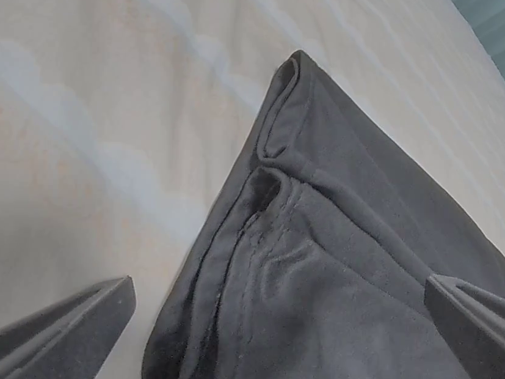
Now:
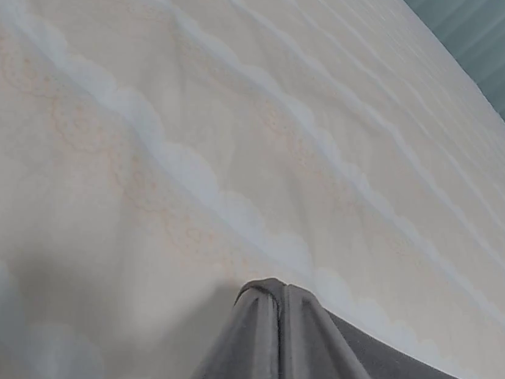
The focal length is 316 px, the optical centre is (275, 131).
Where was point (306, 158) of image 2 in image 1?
[321, 13]
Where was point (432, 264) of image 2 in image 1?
[406, 107]
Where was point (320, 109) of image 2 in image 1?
out of view
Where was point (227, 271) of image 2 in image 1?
[281, 48]
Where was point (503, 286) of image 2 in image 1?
[467, 156]
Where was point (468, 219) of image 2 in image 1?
[439, 99]
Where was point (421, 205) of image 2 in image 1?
[400, 71]
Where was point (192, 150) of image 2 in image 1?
out of view
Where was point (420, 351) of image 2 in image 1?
[396, 147]
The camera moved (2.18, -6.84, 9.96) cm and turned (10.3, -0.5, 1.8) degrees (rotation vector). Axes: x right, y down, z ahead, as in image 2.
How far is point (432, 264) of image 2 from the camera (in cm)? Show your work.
Match in image 1: (406, 107)
Lens distortion: too large to triangulate
Depth ≈ 19.9 cm
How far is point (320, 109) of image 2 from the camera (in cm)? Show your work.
Match in image 1: out of view, so can't triangulate
Depth ≈ 20.9 cm
